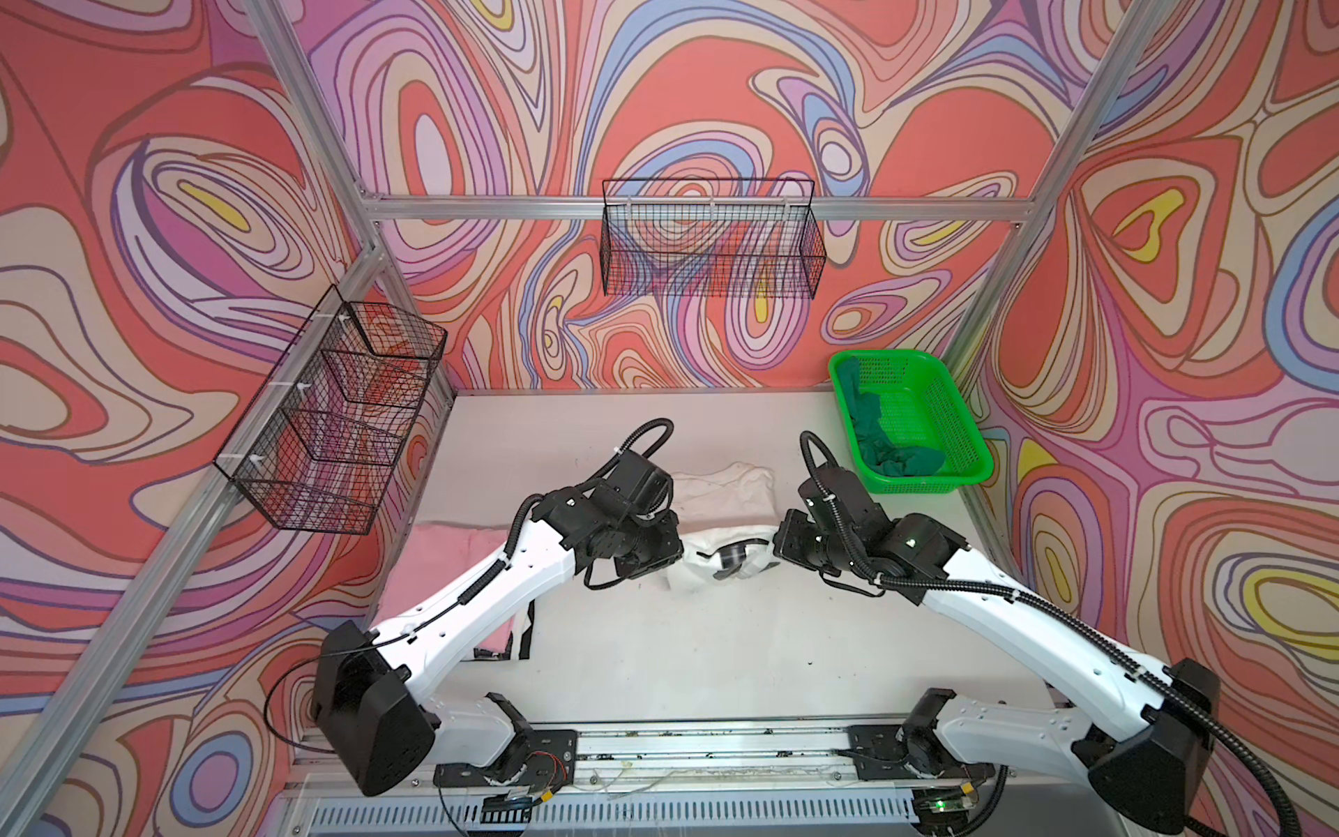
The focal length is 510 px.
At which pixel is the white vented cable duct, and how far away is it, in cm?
(864, 812), 70.9 cm
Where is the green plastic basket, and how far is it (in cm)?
(896, 409), 121.5 cm
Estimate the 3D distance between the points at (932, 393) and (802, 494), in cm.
76.0
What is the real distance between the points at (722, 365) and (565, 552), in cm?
82.2
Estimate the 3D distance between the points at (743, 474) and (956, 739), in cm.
56.6
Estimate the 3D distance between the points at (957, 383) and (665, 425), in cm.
89.2
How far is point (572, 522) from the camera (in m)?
0.53
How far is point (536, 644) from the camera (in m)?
0.86
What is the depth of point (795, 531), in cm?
68.0
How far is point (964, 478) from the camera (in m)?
0.96
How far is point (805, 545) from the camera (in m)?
0.67
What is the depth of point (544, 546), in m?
0.50
